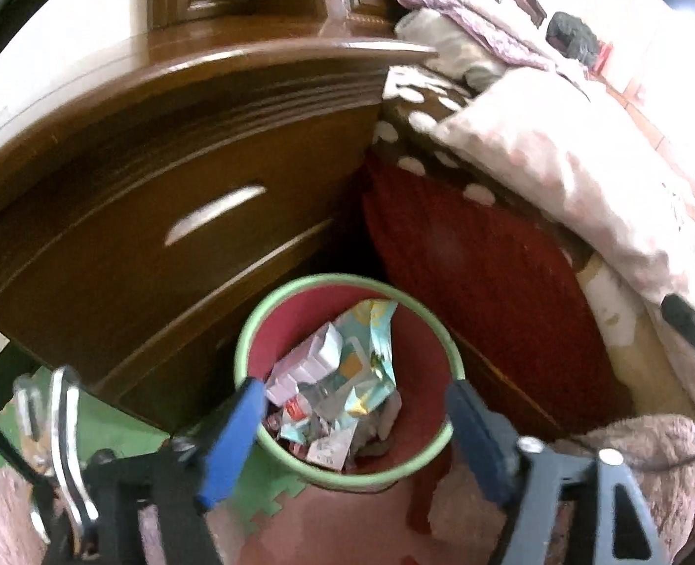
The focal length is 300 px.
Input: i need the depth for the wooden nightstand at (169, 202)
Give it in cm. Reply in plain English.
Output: The depth of the wooden nightstand at (169, 202) is 17.2 centimetres.
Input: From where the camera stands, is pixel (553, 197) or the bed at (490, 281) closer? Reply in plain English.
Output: Looking at pixel (553, 197) and the bed at (490, 281), the camera sits closer to pixel (553, 197).
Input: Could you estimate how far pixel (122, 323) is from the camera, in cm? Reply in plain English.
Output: Seen from the camera, pixel (122, 323) lies at a depth of 19.7 centimetres.
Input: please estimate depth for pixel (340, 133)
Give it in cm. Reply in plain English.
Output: The range from the camera to pixel (340, 133) is 26.4 centimetres.
